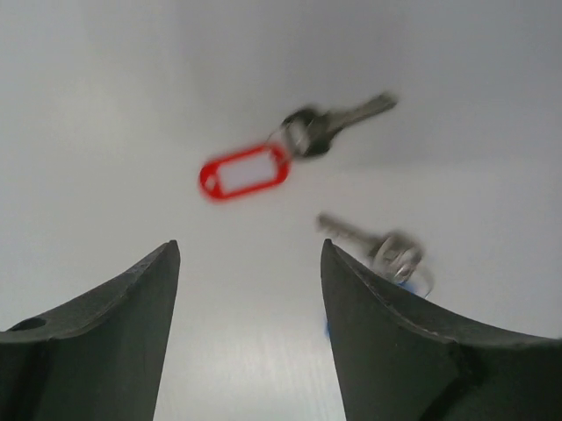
fingertip distance (the red-tagged key) - 6.0 centimetres
